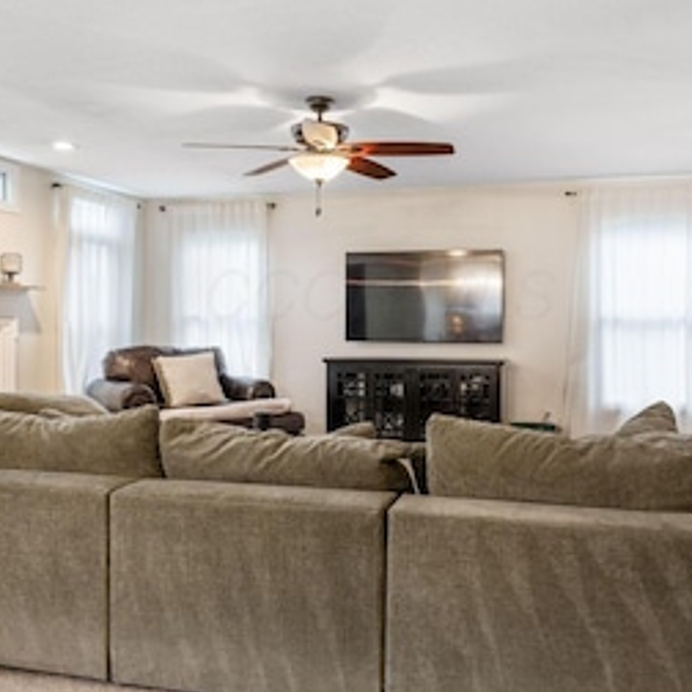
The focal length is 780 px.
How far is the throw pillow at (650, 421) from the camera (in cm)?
266.2
